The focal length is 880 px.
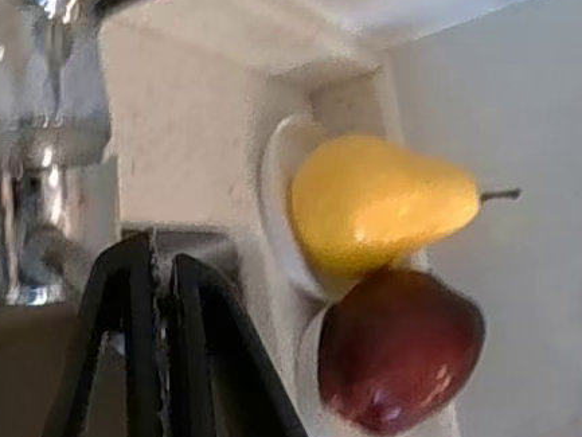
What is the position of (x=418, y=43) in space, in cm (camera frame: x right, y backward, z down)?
(7.1, -57.0, -10.3)

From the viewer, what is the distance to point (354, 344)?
0.470 meters

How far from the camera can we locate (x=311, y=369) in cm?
47.4

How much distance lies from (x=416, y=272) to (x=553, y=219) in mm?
86

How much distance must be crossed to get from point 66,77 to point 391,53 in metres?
0.382

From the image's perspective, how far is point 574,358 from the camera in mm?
525

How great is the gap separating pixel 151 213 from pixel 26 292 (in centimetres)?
19.4

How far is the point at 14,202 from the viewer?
0.662 feet

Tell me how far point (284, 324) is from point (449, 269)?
0.125 metres

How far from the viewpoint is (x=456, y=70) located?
0.562m

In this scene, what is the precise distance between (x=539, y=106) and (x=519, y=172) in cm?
3.7

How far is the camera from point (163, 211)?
1.330 ft

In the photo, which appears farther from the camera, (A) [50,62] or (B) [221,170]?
(B) [221,170]

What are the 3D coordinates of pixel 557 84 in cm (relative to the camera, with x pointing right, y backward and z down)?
(14.0, -54.0, -7.2)

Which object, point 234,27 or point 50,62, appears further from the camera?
point 234,27

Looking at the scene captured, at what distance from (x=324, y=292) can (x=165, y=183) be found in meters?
0.124

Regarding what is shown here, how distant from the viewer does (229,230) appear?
45.7 cm

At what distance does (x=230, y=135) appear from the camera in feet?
1.556

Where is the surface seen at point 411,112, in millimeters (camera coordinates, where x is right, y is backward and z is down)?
(68, -572, -63)

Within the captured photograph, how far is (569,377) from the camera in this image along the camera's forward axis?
52.4 cm
